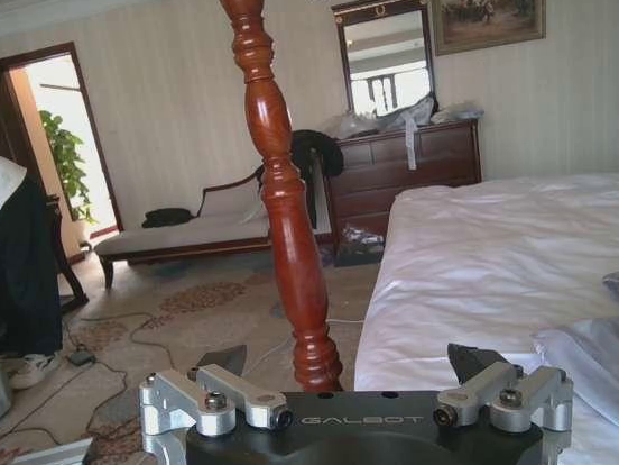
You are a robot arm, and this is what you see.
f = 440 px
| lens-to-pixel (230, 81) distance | 390 cm. |
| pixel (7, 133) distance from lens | 437 cm. |
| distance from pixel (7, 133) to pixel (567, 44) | 500 cm. |
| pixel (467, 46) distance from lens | 344 cm. |
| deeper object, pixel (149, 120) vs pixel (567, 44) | Pixel (149, 120). |
